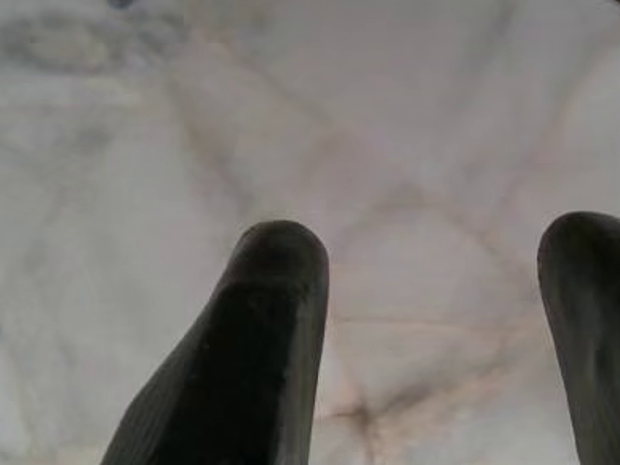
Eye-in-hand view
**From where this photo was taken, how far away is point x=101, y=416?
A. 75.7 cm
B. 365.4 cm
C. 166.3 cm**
A

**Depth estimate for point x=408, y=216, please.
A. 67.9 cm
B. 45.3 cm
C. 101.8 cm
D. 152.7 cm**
A

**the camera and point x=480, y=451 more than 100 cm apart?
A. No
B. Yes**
A

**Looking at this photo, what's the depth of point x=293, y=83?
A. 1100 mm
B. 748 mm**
B

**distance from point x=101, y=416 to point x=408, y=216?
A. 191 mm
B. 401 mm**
B

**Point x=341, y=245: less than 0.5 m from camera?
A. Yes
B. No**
B

